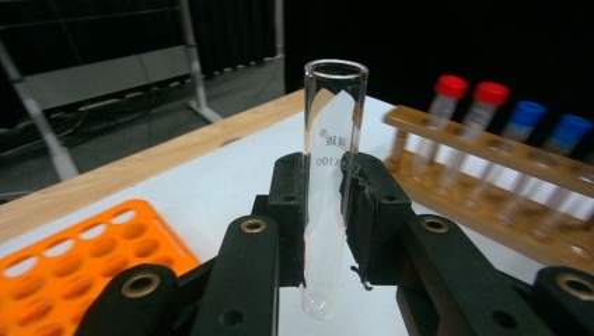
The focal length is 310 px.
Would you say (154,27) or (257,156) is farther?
(154,27)

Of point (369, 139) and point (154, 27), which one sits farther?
point (154, 27)

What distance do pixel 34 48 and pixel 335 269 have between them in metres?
1.880

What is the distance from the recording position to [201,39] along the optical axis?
81.18 inches

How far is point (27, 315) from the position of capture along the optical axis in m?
0.179

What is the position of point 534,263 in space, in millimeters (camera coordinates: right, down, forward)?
(209, 84, 266)

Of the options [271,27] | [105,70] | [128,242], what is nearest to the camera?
[128,242]

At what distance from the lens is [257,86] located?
85.16 inches

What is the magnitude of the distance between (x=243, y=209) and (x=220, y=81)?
207.8cm

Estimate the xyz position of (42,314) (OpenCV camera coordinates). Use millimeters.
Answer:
(-151, 87, 180)

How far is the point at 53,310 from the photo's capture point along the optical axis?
18.1 centimetres

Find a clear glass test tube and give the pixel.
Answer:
(332, 175)

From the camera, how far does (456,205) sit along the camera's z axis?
304mm

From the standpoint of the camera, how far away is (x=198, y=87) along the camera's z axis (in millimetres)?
1710

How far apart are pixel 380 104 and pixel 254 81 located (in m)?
1.839

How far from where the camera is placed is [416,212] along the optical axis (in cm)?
31.6

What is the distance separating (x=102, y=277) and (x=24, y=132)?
1.991m

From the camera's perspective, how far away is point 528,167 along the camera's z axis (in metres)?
0.241
